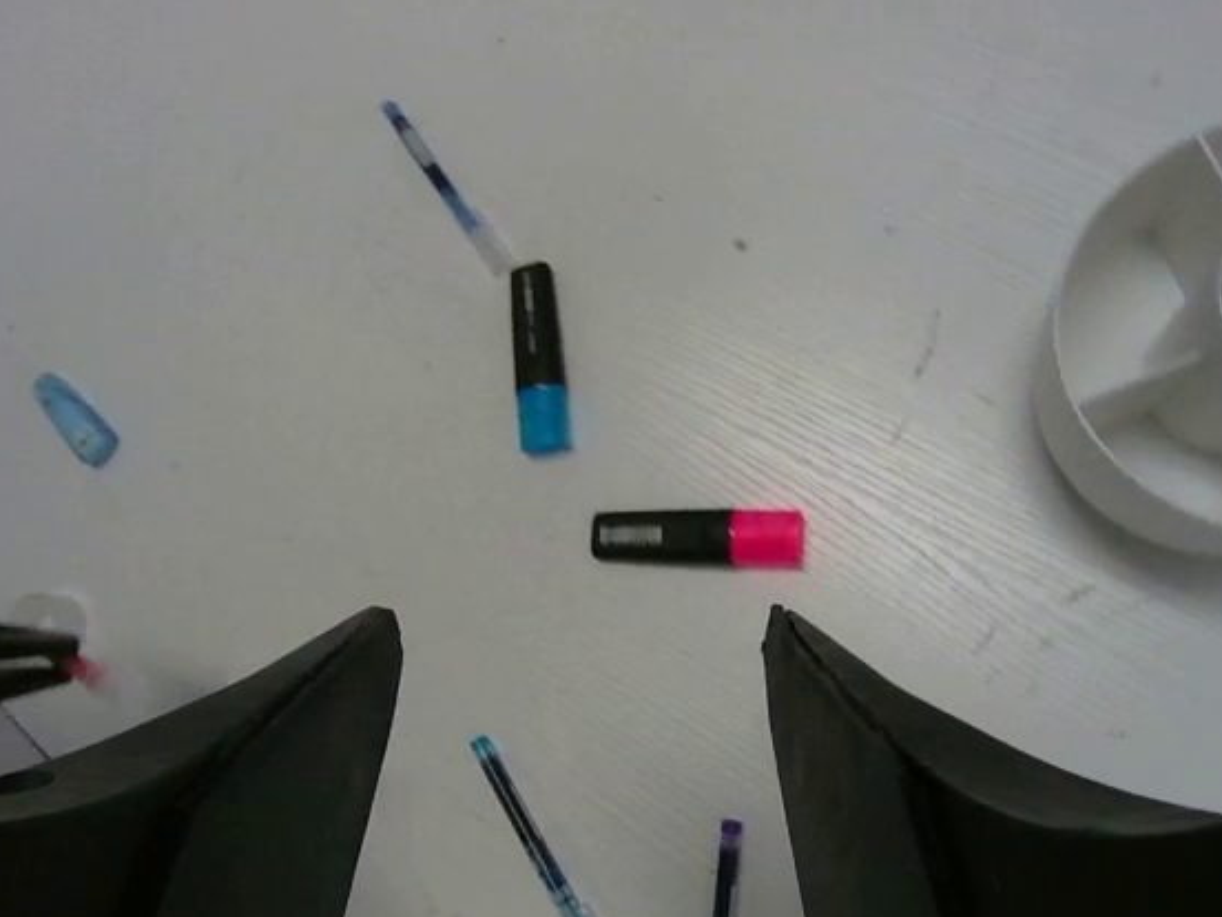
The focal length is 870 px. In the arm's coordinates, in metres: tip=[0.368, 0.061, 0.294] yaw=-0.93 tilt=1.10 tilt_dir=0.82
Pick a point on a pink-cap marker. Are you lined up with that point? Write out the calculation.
Pink-cap marker: at (658, 537)
Spot straight below the gripper: (798, 674)
Offset right in the image ≈ -0.063 m
Offset up in the image ≈ 0.066 m
Image right, in the arm's axes = (cos(yaw), sin(yaw)) = (cos(-0.93), sin(-0.93)) = (0.598, -0.802)
Image up, in the arm's axes = (-sin(yaw), cos(yaw)) = (0.802, 0.598)
Move = offset right × image right + offset up × image up = -0.063 × (0.598, -0.802) + 0.066 × (0.802, 0.598) = (0.015, 0.090) m
Target = tip + move = (0.368, 0.061) + (0.015, 0.090) = (0.383, 0.151) m
Length of the move = √(0.015² + 0.090²) = 0.091 m
Lined up (within 0.02 m)? 0.091 ≥ 0.02, so no
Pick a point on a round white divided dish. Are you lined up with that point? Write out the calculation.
Round white divided dish: at (1185, 433)
Spot straight below the gripper: (798, 674)
Offset right in the image ≈ 0.160 m
Offset up in the image ≈ 0.093 m
Image right, in the arm's axes = (cos(yaw), sin(yaw)) = (cos(-0.93), sin(-0.93)) = (0.598, -0.802)
Image up, in the arm's axes = (-sin(yaw), cos(yaw)) = (0.802, 0.598)
Move = offset right × image right + offset up × image up = 0.160 × (0.598, -0.802) + 0.093 × (0.802, 0.598) = (0.170, -0.073) m
Target = tip + move = (0.368, 0.061) + (0.170, -0.073) = (0.538, -0.012) m
Length of the move = √(0.170² + (-0.073)²) = 0.185 m
Lined up (within 0.02 m)? 0.185 ≥ 0.02, so no
